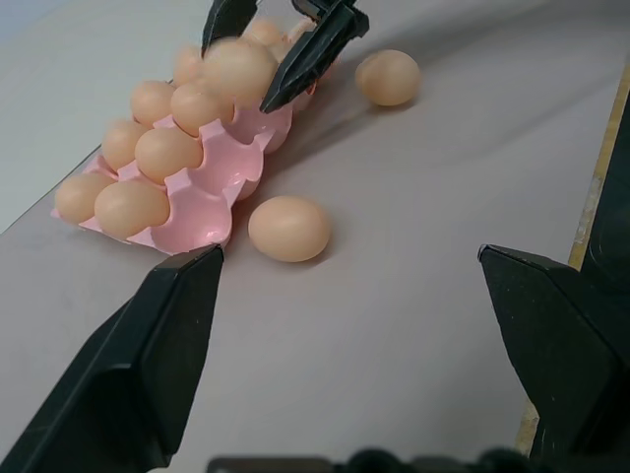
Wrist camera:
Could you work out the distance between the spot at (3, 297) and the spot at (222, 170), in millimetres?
181
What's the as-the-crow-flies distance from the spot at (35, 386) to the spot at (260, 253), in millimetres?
151
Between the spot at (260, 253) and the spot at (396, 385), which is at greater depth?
spot at (260, 253)
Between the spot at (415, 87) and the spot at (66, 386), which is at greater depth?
spot at (415, 87)
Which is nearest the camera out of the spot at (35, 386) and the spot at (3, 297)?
spot at (35, 386)
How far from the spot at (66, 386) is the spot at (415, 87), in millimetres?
277
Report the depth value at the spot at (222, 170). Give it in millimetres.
268
